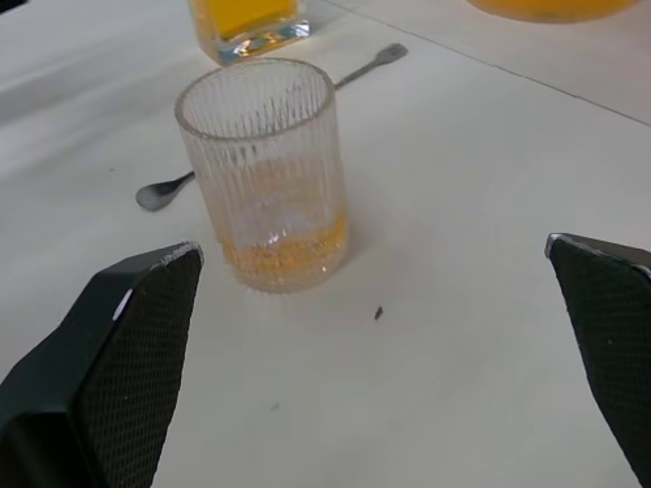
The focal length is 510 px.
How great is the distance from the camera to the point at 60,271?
0.277 meters

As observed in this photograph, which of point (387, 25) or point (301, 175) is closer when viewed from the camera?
point (301, 175)

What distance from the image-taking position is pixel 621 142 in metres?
0.314

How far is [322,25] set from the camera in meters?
0.476

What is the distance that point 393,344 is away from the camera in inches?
8.98

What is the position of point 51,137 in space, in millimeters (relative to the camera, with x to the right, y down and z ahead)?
(-205, -80, 376)

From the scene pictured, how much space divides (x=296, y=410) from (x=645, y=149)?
26.2cm

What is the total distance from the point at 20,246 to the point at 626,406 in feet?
1.016

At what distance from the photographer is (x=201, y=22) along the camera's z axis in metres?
0.424

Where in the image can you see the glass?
[263,171]

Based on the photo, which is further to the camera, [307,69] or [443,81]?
[443,81]

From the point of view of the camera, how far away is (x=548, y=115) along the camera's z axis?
342 millimetres

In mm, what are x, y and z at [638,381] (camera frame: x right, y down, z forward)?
(46, 20, 76)

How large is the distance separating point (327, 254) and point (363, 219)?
0.142 feet

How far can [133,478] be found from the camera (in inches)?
2.79

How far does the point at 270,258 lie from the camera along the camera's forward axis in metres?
0.240

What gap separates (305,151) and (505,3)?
13.68 inches

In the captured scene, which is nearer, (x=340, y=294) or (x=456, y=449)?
(x=456, y=449)
